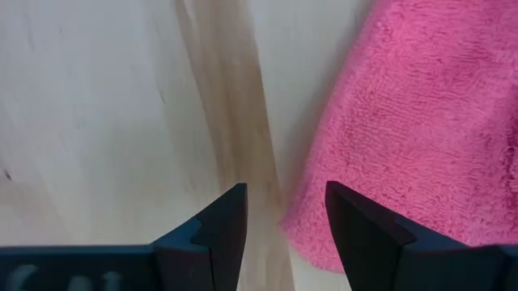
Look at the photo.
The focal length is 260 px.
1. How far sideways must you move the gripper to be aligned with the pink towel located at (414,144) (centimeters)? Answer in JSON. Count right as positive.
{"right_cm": 6.2}
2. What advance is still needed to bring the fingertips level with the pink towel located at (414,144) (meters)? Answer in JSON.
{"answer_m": 0.019}
